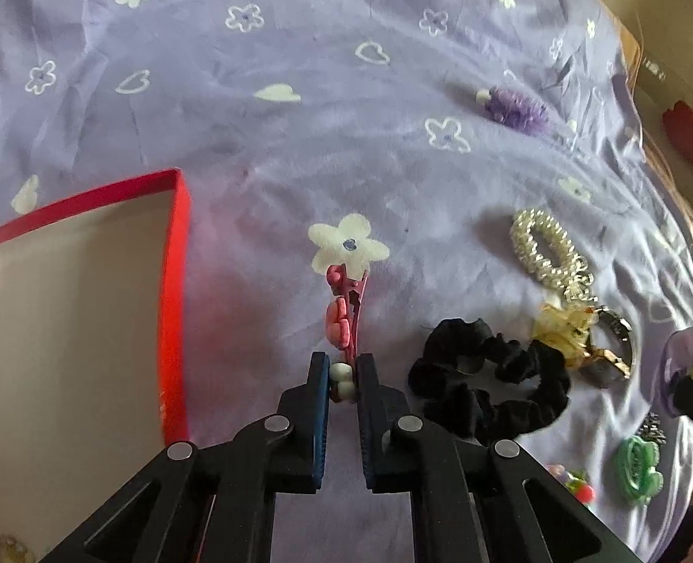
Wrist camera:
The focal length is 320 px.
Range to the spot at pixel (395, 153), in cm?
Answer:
20.8cm
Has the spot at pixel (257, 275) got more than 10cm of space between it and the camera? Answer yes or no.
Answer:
yes
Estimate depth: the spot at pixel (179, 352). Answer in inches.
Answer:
4.9in
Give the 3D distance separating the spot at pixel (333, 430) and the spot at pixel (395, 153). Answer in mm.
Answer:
178mm
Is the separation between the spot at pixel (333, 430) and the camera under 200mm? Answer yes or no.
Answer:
yes
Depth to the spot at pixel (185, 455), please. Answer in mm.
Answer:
63mm
